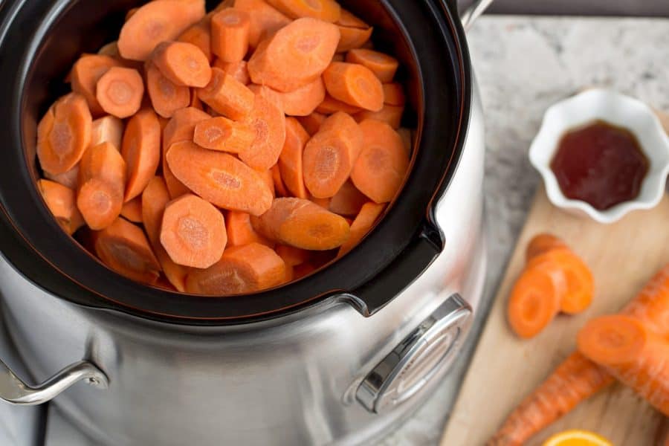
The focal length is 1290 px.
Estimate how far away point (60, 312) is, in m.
0.639
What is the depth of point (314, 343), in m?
0.634
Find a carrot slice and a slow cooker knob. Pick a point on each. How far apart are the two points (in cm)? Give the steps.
Carrot slice: at (219, 178), depth ≈ 64.2 cm
Slow cooker knob: at (417, 357), depth ≈ 67.7 cm
Difference in the image plane ≈ 13.6 cm
Depth difference = 67.7 - 64.2 = 3.5 cm
Straight-line distance = √(difference in the image plane² + depth difference²) = √(13.6² + 3.5²) = 14.0 cm
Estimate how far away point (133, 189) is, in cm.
65.5
